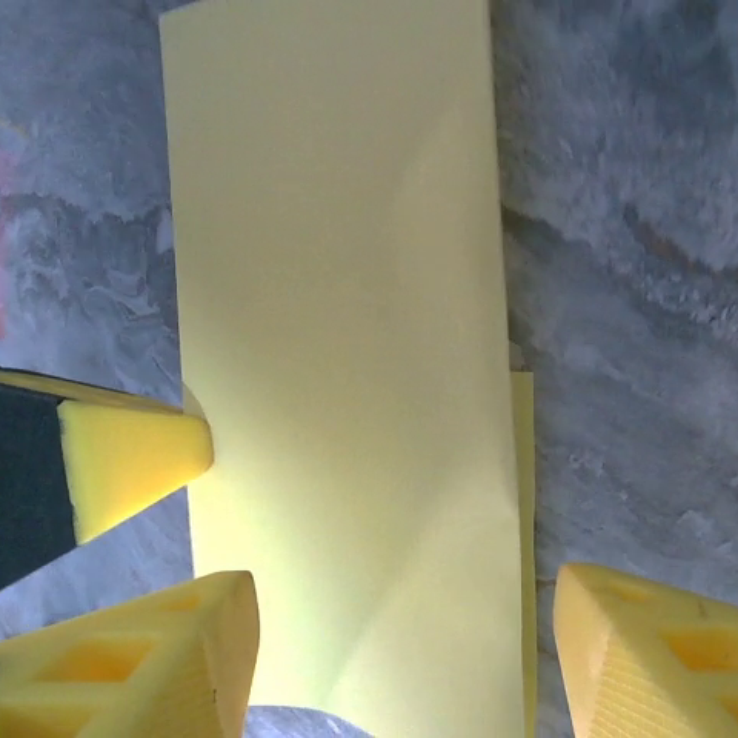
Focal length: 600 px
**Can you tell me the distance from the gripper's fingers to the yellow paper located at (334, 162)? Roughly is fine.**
0.10 metres.

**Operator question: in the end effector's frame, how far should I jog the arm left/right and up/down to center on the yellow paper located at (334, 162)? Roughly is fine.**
Left: 0.02 metres; up: 0.06 metres.

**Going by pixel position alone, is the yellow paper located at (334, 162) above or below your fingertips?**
Above.

